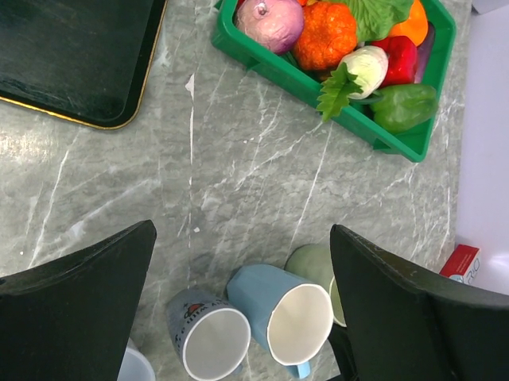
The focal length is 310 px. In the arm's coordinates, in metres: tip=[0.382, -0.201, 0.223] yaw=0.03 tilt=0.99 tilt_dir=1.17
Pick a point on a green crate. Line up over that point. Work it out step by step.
Green crate: pixel (262, 65)
Spot straight below the gripper: (139, 205)
Error right in the image ≈ 0.123 m
Error up in the image ≈ 0.158 m
Image right, in the arm's axes = (cos(yaw), sin(yaw)) = (cos(0.03), sin(0.03)) = (1.000, 0.030)
Image up, in the arm's axes = (-sin(yaw), cos(yaw)) = (-0.030, 1.000)
Move = error right × image right + error up × image up = 0.123 × (1.000, 0.030) + 0.158 × (-0.030, 1.000) = (0.118, 0.162) m
Goal = tip + move = (0.382, -0.201) + (0.118, 0.162) = (0.500, -0.039) m
Length of the move = √(0.118² + 0.162²) = 0.200 m
Lined up before the move (within 0.02 m)? 0.200 ≥ 0.02, so no
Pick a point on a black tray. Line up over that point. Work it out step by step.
Black tray: pixel (71, 55)
Spot straight below the gripper: (139, 205)
Error right in the image ≈ -0.064 m
Error up in the image ≈ 0.137 m
Image right, in the arm's axes = (cos(yaw), sin(yaw)) = (cos(0.03), sin(0.03)) = (1.000, 0.030)
Image up, in the arm's axes = (-sin(yaw), cos(yaw)) = (-0.030, 1.000)
Move = error right × image right + error up × image up = -0.064 × (1.000, 0.030) + 0.137 × (-0.030, 1.000) = (-0.068, 0.135) m
Goal = tip + move = (0.382, -0.201) + (-0.068, 0.135) = (0.314, -0.066) m
Length of the move = √((-0.068)² + 0.135²) = 0.151 m
Lined up before the move (within 0.02 m)? 0.151 ≥ 0.02, so no
